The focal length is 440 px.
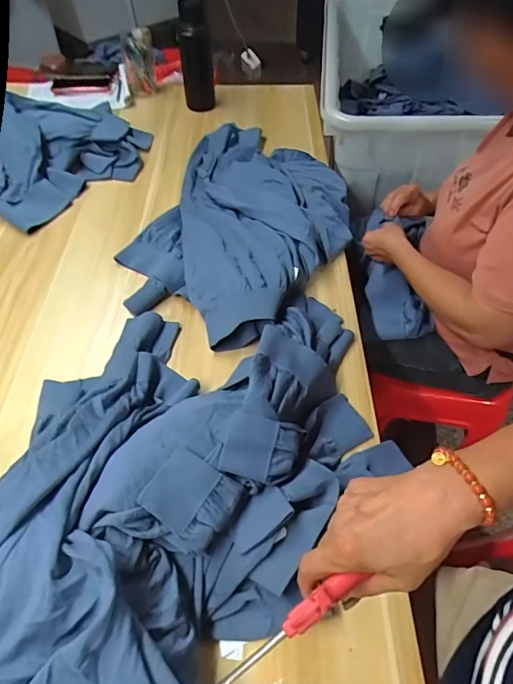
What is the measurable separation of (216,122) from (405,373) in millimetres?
799

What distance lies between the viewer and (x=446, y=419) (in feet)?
3.122

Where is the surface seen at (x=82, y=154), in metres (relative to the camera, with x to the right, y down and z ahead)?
(-0.392, -0.423, 0.991)

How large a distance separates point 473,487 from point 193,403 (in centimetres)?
35.5

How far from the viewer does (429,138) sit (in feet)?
3.193

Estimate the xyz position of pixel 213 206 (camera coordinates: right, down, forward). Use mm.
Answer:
(-87, -275, 891)

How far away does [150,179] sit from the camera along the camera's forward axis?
3.222 feet

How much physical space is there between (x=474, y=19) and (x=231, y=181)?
48.1 cm

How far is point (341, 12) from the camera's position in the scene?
1272 millimetres

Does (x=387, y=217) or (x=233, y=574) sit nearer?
(x=233, y=574)

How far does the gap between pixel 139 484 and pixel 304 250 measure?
1.593 feet

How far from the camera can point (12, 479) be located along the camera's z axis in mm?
471

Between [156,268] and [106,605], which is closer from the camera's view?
[106,605]

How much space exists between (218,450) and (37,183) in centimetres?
73.3

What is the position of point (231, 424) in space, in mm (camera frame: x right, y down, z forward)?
(-30, 98, 522)

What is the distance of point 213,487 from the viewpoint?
48.6cm

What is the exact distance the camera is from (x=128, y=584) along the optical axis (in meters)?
0.439

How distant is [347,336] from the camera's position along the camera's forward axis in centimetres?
71.0

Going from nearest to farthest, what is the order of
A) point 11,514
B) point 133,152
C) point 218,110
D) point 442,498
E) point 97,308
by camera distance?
point 442,498
point 11,514
point 97,308
point 133,152
point 218,110

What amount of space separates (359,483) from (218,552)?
208mm

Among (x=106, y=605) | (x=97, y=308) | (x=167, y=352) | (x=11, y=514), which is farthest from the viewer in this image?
(x=97, y=308)

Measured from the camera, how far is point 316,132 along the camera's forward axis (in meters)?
1.094

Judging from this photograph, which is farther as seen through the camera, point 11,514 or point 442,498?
point 11,514
